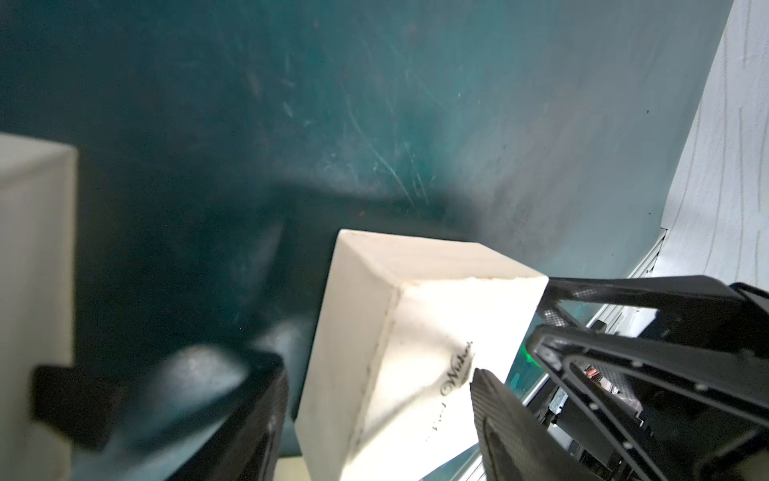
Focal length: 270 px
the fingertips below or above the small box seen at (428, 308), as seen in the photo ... Below.
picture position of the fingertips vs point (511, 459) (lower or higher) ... Higher.
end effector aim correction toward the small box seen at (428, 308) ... Right by 12 millimeters; up by 38 millimeters.
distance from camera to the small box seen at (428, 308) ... 74 millimeters.
